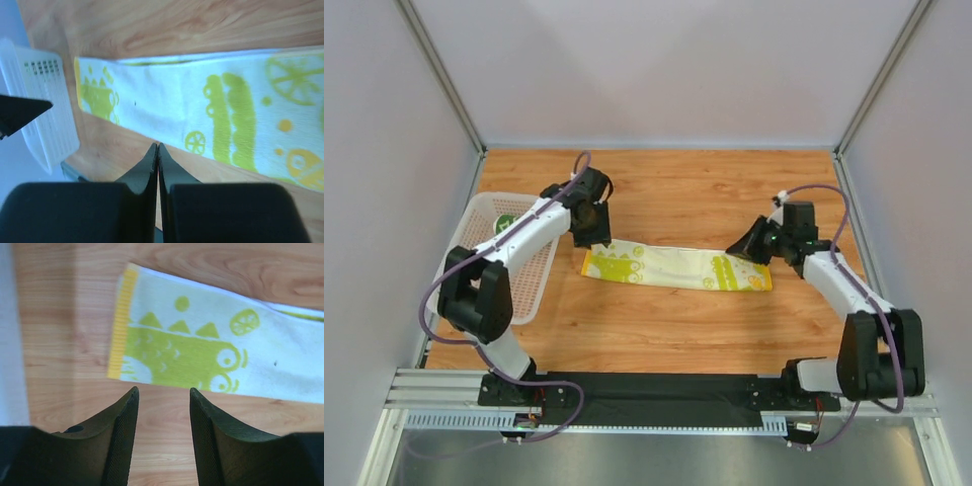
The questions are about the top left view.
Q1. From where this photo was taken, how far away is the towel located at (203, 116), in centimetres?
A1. About 24.0 centimetres

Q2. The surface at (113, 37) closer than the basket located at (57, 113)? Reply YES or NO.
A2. YES

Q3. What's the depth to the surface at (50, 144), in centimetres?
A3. About 51.3 centimetres

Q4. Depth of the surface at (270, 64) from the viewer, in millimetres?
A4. About 172 millimetres

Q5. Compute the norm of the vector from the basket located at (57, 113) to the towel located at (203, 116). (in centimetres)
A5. About 43.4 centimetres

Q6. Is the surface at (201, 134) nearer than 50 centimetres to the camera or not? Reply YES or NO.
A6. YES

